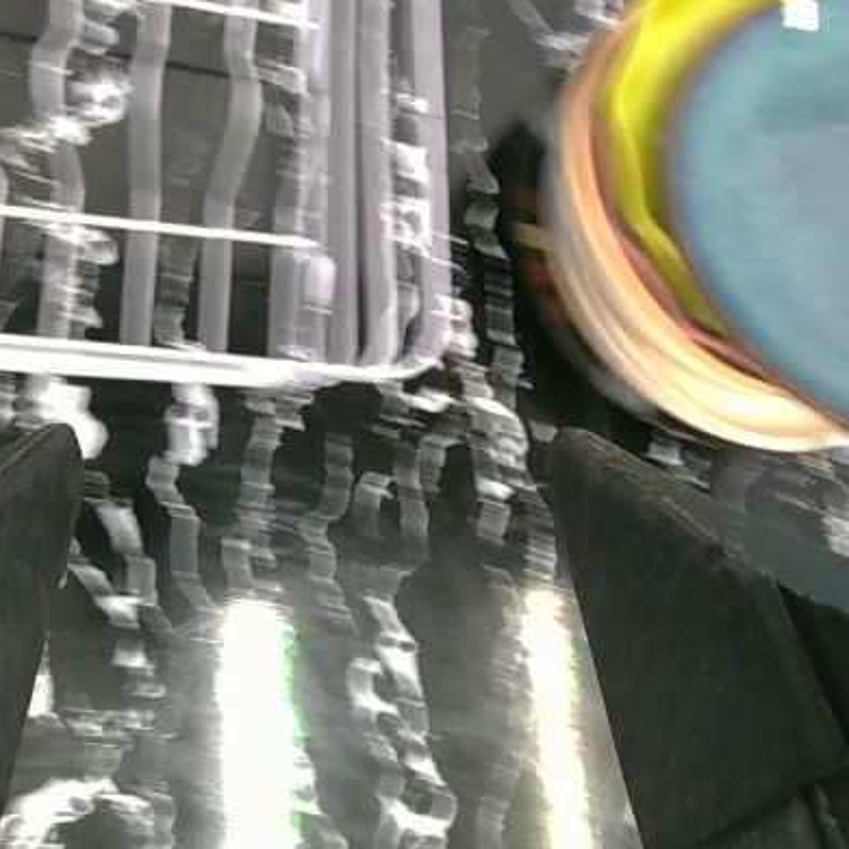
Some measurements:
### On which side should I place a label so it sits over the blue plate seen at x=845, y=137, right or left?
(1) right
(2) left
1

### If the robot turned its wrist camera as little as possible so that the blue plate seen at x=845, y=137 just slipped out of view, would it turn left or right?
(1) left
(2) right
1

